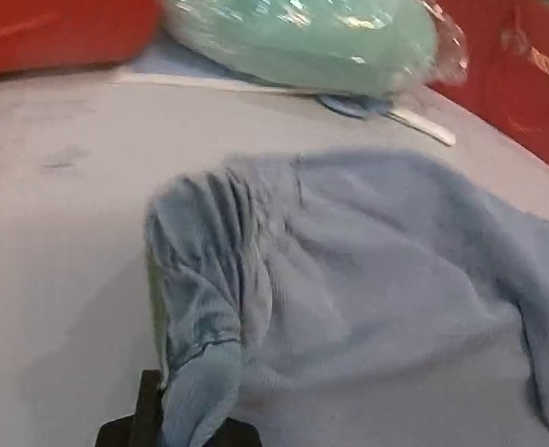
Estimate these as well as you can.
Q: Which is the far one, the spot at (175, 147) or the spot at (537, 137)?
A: The spot at (537, 137) is the farther one.
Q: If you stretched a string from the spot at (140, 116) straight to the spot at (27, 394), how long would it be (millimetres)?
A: I'd say 195mm.
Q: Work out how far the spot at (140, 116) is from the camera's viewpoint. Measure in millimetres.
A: The spot at (140, 116) sits about 288mm away.
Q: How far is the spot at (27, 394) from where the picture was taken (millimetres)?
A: About 166mm.
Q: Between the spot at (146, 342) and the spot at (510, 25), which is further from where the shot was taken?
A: The spot at (510, 25), it's more distant.
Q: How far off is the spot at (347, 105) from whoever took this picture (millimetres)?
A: It's 341mm away.
